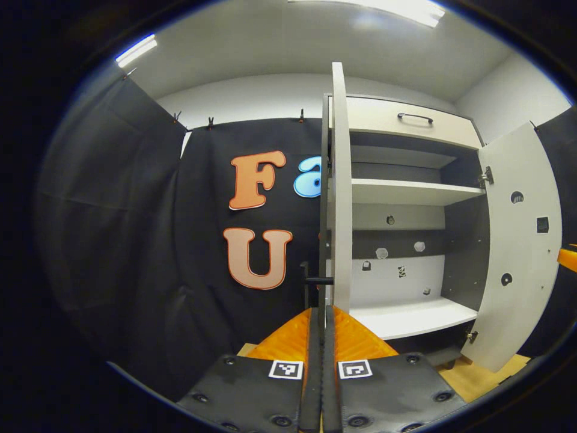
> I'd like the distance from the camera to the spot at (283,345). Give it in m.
From the lens, the spot at (283,345) is about 0.079 metres away.
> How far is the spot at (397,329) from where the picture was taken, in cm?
The spot at (397,329) has a depth from the camera of 35.8 centimetres.
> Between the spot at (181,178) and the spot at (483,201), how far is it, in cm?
The distance of the spot at (483,201) from the spot at (181,178) is about 126.2 centimetres.
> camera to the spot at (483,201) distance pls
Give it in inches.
The spot at (483,201) lies at roughly 13.1 inches from the camera.
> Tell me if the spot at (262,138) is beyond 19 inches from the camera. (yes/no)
yes
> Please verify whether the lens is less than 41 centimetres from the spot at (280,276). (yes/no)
no
